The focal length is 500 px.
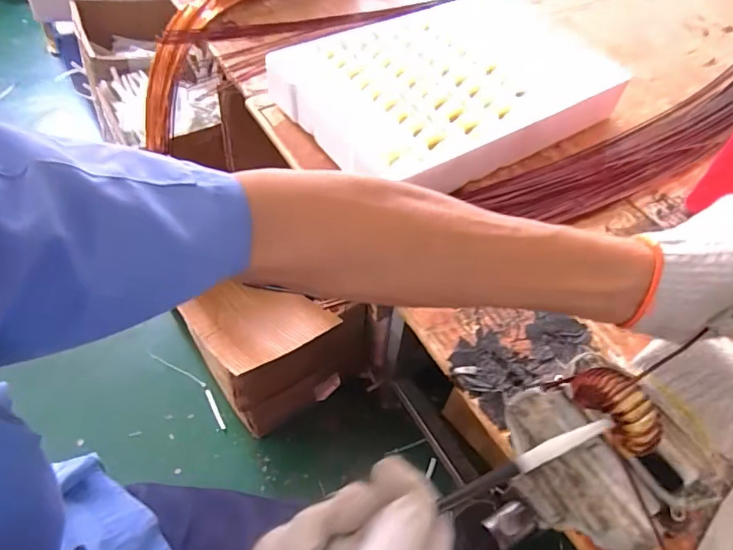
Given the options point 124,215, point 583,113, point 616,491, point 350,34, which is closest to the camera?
point 124,215

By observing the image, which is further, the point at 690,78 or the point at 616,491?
the point at 690,78

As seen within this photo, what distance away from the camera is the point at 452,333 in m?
0.493

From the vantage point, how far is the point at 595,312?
0.312 m

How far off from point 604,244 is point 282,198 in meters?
0.197

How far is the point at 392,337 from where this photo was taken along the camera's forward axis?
3.452ft

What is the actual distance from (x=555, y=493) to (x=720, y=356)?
0.560 ft

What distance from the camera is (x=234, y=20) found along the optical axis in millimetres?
851

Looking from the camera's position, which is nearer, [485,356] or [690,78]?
[485,356]

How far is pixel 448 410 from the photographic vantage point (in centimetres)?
120.5

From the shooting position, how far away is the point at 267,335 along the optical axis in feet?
3.073

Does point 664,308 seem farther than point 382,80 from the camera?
No

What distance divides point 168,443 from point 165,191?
104.4 cm

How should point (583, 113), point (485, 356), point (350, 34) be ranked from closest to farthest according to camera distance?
point (485, 356) < point (583, 113) < point (350, 34)

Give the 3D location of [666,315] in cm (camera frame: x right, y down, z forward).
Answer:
(18.1, 2.4, 29.9)

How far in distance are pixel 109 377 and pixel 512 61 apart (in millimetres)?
1156

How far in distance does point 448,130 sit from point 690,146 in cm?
34.9

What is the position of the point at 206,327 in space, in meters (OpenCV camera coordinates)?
(-0.302, 0.100, 0.940)

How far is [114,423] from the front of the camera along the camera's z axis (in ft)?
3.848

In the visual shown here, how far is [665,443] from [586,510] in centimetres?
6.5

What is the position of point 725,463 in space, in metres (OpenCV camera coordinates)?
(0.304, 0.160, 0.421)

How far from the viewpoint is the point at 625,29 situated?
2.857ft

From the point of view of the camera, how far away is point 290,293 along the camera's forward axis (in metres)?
1.070
